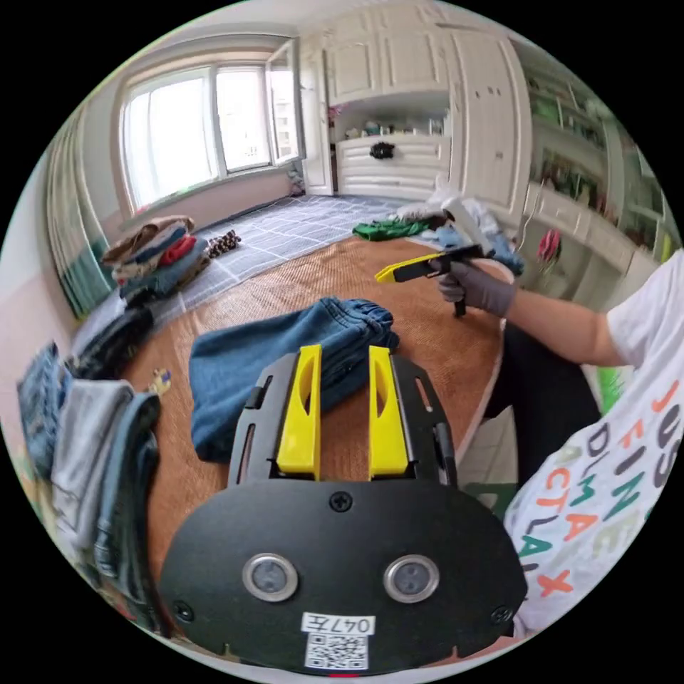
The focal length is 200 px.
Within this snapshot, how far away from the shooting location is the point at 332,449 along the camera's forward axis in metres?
0.29

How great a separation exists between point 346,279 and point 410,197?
1.64 metres

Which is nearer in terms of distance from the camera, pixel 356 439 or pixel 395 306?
pixel 356 439

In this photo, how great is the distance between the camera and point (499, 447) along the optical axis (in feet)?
2.70

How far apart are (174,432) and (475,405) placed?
61.8cm

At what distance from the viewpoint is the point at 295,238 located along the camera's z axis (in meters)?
1.11

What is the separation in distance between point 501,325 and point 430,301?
237mm

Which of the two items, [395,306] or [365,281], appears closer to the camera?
[395,306]

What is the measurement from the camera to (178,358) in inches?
17.47

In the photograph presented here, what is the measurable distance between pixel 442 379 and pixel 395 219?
123.2 centimetres

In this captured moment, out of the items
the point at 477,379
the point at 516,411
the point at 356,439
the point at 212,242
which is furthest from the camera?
the point at 212,242

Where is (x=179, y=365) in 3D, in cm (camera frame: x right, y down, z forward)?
(-44.3, 4.8, 42.5)

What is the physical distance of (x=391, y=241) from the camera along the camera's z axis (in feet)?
3.12

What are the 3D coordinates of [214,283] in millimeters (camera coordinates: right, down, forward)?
(-575, -285, 750)

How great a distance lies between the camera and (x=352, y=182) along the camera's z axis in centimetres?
184.0

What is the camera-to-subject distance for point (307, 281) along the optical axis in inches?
27.10

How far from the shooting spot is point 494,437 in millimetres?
867

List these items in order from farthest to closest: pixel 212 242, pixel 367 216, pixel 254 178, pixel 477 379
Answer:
pixel 254 178
pixel 367 216
pixel 212 242
pixel 477 379

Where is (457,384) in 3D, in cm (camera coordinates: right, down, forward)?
(23.2, 7.5, 36.8)

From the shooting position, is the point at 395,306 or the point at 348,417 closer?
the point at 348,417

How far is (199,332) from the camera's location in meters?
0.52

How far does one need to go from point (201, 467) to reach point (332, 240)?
1.11m

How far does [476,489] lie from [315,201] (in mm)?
2990
